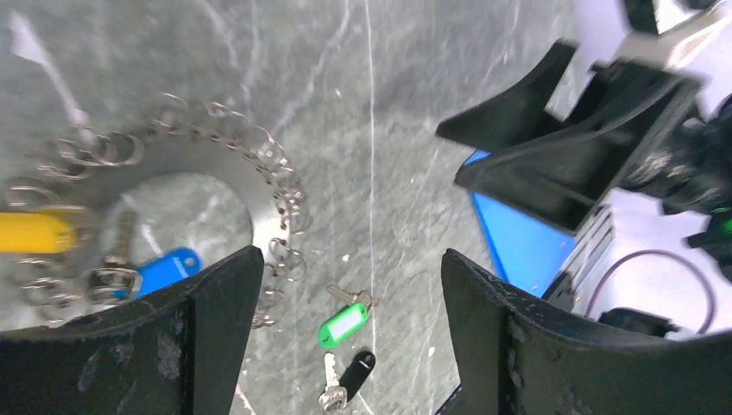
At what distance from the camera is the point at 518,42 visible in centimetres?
43.9

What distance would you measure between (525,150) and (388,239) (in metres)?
0.153

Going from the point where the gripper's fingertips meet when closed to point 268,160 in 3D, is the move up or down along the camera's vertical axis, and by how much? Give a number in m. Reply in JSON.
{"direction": "up", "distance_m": 0.052}

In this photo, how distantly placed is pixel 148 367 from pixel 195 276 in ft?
0.134

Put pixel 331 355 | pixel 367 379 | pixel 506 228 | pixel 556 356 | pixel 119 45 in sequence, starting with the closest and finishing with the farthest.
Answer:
pixel 556 356 < pixel 119 45 < pixel 331 355 < pixel 367 379 < pixel 506 228

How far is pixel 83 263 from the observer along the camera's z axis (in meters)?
0.197

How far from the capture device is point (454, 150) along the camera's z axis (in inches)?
15.05

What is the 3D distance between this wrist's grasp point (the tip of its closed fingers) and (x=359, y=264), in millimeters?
170

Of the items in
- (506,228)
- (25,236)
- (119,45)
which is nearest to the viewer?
(25,236)

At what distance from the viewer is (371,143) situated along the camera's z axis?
31.3 cm

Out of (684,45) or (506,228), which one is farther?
(506,228)

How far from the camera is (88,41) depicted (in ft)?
0.622

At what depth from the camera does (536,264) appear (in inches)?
18.90

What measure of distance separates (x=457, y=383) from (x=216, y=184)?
1.149ft

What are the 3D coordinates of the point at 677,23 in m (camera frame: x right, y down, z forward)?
(0.186, -0.111, 0.220)

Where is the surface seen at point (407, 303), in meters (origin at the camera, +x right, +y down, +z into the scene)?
(0.041, 0.091, 0.360)

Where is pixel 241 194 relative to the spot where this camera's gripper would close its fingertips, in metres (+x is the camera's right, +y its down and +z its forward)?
(-0.076, -0.028, 0.098)

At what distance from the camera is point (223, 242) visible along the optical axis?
243mm

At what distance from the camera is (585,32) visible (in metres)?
0.561

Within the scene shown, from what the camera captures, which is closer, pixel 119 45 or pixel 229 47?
pixel 119 45

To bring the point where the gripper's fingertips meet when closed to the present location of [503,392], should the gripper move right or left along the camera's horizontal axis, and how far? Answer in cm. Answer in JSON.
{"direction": "right", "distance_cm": 3.7}

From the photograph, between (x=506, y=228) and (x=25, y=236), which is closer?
(x=25, y=236)

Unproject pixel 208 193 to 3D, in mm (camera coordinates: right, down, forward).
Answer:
(-99, -10, 234)

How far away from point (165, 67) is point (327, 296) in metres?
0.194

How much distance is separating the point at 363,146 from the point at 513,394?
251mm

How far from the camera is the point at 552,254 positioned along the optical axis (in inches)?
19.68

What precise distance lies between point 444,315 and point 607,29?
1.613 feet
